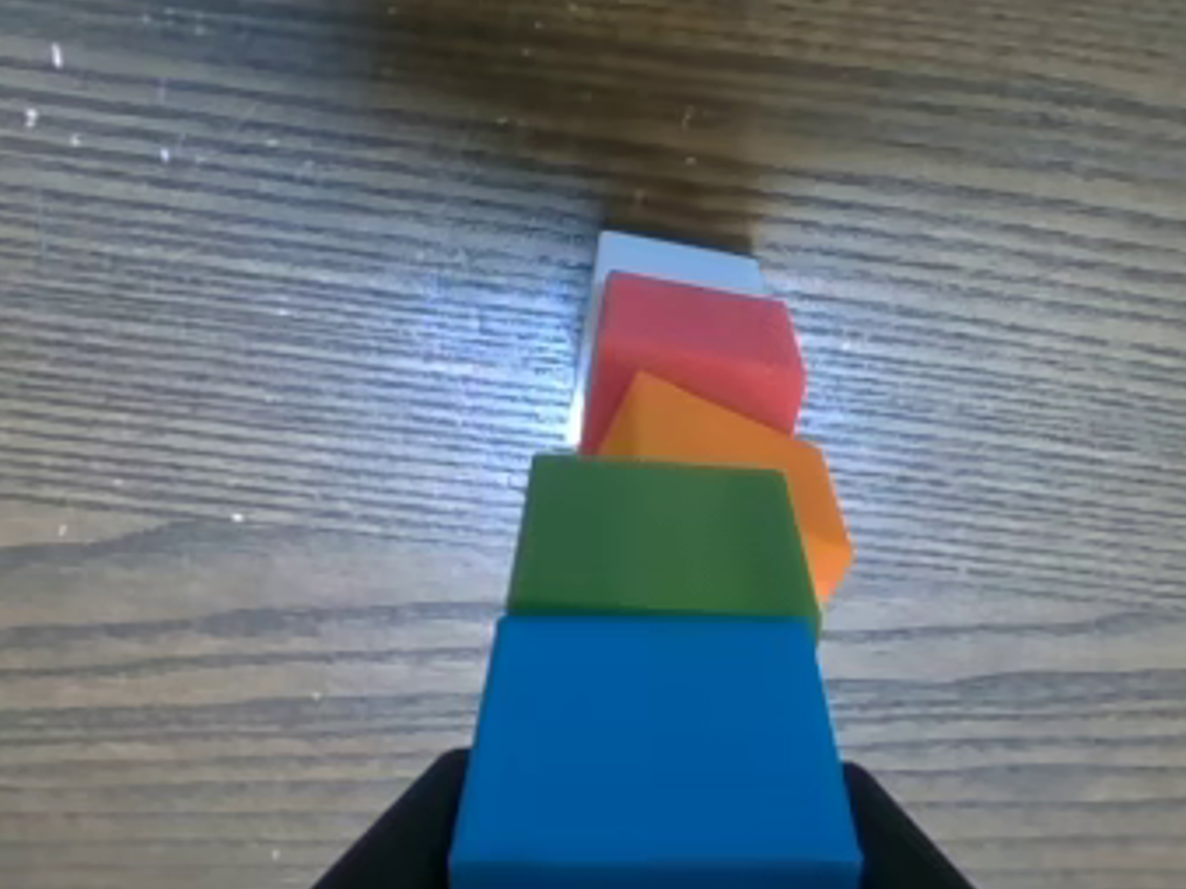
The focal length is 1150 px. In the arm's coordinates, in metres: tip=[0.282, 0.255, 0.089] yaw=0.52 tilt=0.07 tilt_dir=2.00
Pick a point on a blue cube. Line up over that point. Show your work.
Blue cube: pixel (648, 750)
Going straight down, the gripper lands at: (644, 819)
Gap right in the picture: about 0.000 m
Gap up in the picture: about 0.018 m
Picture right, in the arm's axes = (cos(yaw), sin(yaw)) = (cos(0.52), sin(0.52)) = (0.868, 0.497)
Picture up, in the arm's axes = (-sin(yaw), cos(yaw)) = (-0.497, 0.868)
Move = gap right * picture right + gap up * picture up = 0.000 * (0.868, 0.497) + 0.018 * (-0.497, 0.868) = (-0.009, 0.016) m
New position = tip + move = (0.282, 0.255) + (-0.009, 0.016) = (0.273, 0.271) m
Distance to move = sqrt((-0.009)^2 + 0.016^2) = 0.018 m
Already lined up (within 0.02 m)? 0.018 < 0.02, so yes
